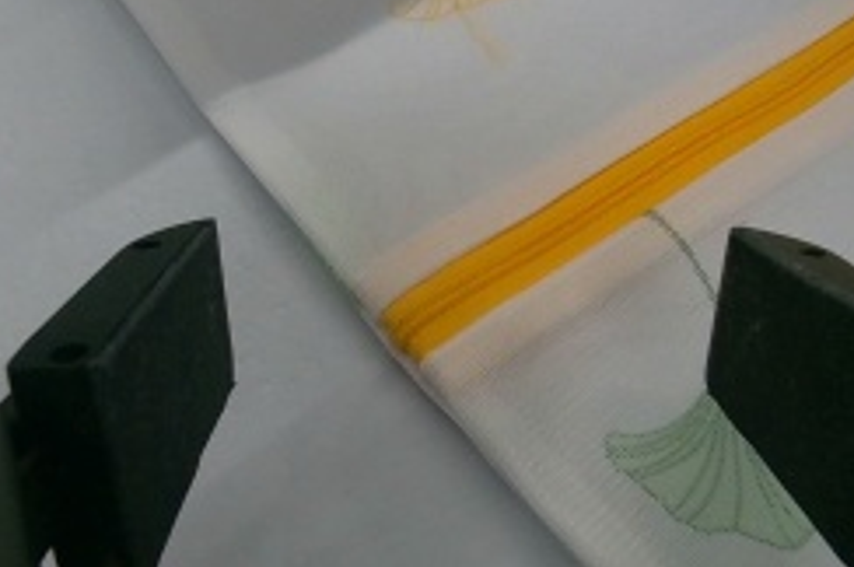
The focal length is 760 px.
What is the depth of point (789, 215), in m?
0.16
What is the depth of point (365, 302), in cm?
14.6
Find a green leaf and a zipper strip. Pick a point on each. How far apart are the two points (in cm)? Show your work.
Green leaf: at (691, 460), depth ~ 13.4 cm
Zipper strip: at (498, 267), depth ~ 14.7 cm
Offset across the image ~ 4.8 cm
Depth offset = 14.7 - 13.4 = 1.3 cm
Straight-line distance = sqrt(offset across the image**2 + depth offset**2) = sqrt(4.8**2 + 1.3**2) = 5.0 cm
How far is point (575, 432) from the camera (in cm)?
13.6
